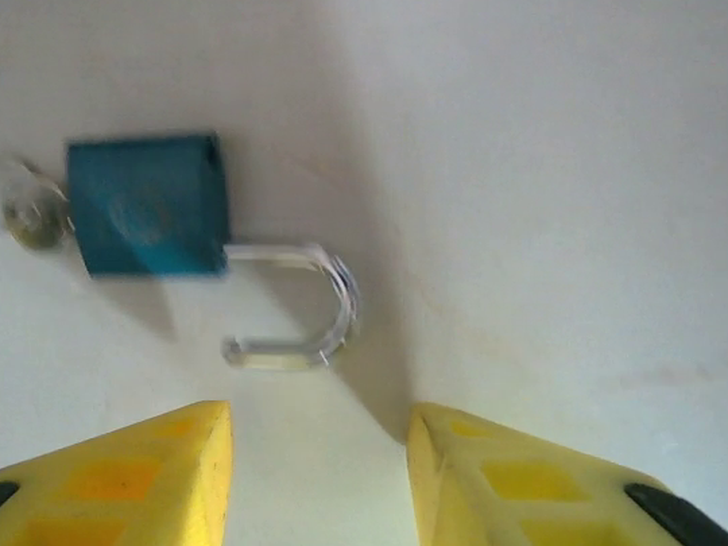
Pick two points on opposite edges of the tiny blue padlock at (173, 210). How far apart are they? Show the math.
Physical size ≈ 2.7 cm
Endpoints: (140, 276), (214, 133)
Apparent size = √((214 − 140)² + (276 − 133)²) = 161 px
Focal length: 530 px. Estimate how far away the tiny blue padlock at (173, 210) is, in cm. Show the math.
Depth = focal length × physical size ÷ apparent size = 530 × 2.7 ÷ 161 = 8.9 cm
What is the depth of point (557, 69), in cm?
8.3
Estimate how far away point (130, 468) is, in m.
0.069
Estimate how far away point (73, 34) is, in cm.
9.5
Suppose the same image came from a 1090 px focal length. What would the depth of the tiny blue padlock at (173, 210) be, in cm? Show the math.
Depth = focal length × physical size ÷ apparent size = 1090 × 2.7 ÷ 161 = 18.3 cm
